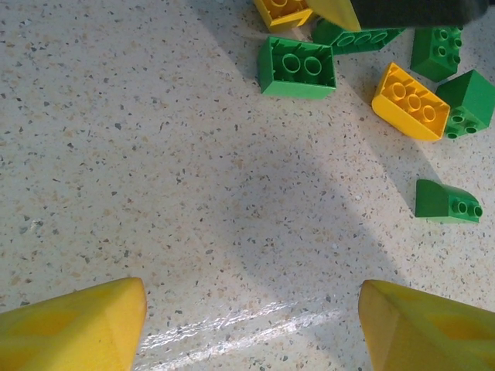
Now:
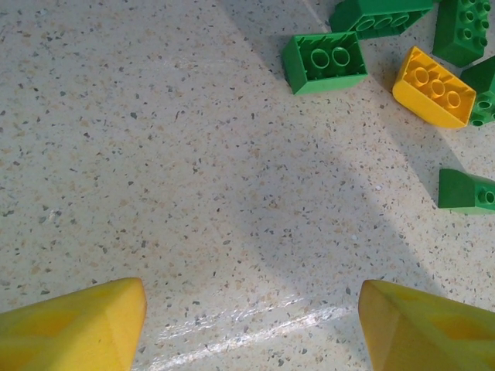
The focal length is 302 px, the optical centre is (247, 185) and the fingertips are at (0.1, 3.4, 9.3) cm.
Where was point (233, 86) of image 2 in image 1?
[217, 98]
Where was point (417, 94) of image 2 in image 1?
[395, 108]
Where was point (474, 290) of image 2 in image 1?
[449, 296]
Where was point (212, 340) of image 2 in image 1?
[194, 349]
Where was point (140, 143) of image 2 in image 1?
[124, 153]
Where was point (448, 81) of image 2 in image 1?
[424, 96]
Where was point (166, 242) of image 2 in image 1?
[149, 251]
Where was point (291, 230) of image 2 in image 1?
[273, 239]
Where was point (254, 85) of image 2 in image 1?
[237, 97]
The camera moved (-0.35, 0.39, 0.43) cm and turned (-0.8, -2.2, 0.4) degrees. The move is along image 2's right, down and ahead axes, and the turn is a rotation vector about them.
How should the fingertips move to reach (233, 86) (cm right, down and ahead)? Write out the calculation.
Same point in image 1: (217, 98)
Lens distortion: small
Without the rotation = (217, 98) rotated by (0.8, 2.2, -0.4) degrees = (228, 94)
Disparity in y = 94 − 86 = 8 px, too small to triangulate
Depth ≈ 19.5 cm
Right of the camera = (x − centre x) × depth ÷ focal length = (233 − 247) × 19.5 ÷ 302 = -0.9 cm
Down from the camera = (y − centre y) × depth ÷ focal length = (86 − 185) × 19.5 ÷ 302 = -6.4 cm
From the fingertips = (right, down, depth) − fingertips = (-0.9, -6.4, 19.5) − (0.1, 3.4, 9.3) = (-1.0, -9.8, 10.2) cm
Between the fingers? no
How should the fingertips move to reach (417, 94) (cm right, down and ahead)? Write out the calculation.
Same point in image 1: (395, 108)
Lens distortion: small
Without the rotation = (395, 108) rotated by (0.8, 2.2, -0.4) degrees = (410, 101)
Disparity in x = 410 − 417 = -7 px, too small to triangulate
Depth ≈ 21.1 cm
Right of the camera = (x − centre x) × depth ÷ focal length = (417 − 247) × 21.1 ÷ 302 = 11.9 cm
Down from the camera = (y − centre y) × depth ÷ focal length = (94 − 185) × 21.1 ÷ 302 = -6.4 cm
From the fingertips = (right, down, depth) − fingertips = (11.9, -6.4, 21.1) − (0.1, 3.4, 9.3) = (11.8, -9.8, 11.8) cm
Between the fingers? no
